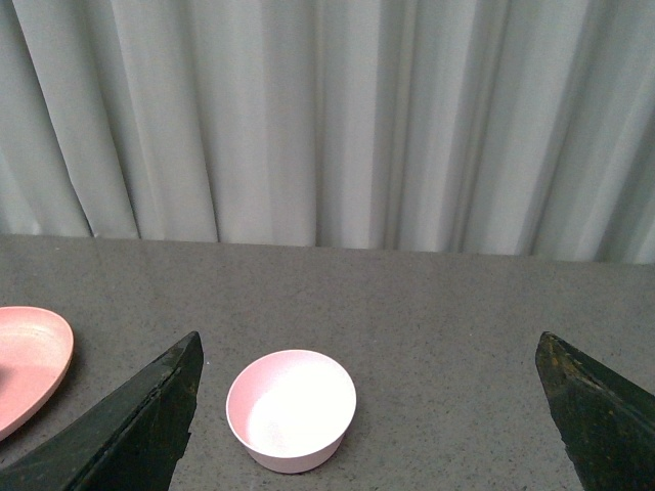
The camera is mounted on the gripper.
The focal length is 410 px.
From where the fingers are now, what move reaches the bowl @ column 292, row 401? Give all three directions.
Left 4.7 centimeters, down 28.9 centimeters, forward 22.0 centimeters.
